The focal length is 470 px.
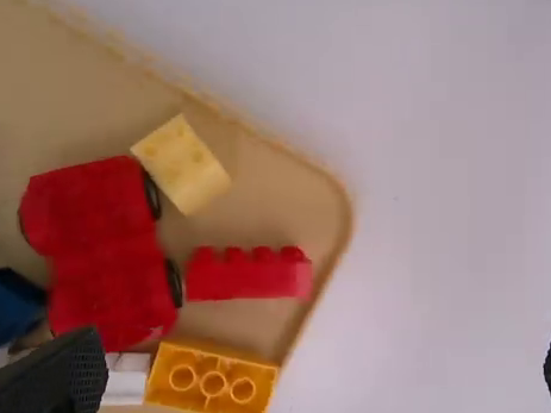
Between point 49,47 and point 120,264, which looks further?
point 49,47

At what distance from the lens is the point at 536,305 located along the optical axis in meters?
0.300

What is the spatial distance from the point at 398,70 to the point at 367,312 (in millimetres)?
153

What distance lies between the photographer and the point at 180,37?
270 mm

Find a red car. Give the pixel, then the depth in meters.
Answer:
(101, 250), 0.238 meters

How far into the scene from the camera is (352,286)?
285mm

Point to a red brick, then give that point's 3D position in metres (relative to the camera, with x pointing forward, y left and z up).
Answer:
(250, 275), at (0.245, 0.012, -0.035)

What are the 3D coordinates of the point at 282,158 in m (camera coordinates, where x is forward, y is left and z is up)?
(0.276, -0.005, 0.028)

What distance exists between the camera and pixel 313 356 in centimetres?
28.3

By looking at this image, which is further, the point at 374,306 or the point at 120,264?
the point at 374,306

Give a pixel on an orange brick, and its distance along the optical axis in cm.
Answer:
(212,382), 25.5 cm

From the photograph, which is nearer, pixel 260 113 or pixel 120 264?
pixel 120 264

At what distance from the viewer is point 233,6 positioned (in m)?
0.274

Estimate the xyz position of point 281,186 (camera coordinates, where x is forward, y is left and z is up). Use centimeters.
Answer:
(27.7, -0.4, 1.2)

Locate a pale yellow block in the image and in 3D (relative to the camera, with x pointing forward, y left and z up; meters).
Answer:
(181, 163), at (0.253, 0.049, 0.023)

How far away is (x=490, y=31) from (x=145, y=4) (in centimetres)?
22.0

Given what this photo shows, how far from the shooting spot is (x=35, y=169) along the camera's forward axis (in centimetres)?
26.1

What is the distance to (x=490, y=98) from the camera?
29.4 cm

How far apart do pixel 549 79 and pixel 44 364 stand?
0.335 m

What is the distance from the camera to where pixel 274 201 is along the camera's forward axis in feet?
0.908

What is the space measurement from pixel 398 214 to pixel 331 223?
0.144 ft
